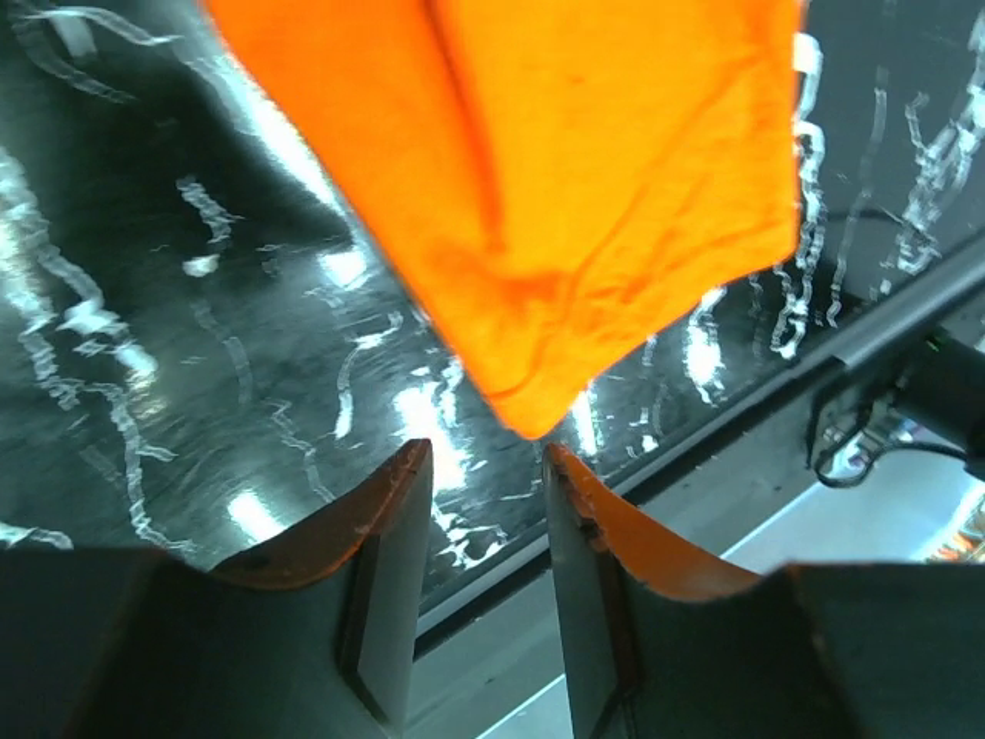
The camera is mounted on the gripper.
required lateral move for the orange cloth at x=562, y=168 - Right.
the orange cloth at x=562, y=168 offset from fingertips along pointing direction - 9.5 cm.
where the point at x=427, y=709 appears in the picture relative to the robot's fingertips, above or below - Below.
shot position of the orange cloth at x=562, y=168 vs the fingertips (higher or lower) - Higher.
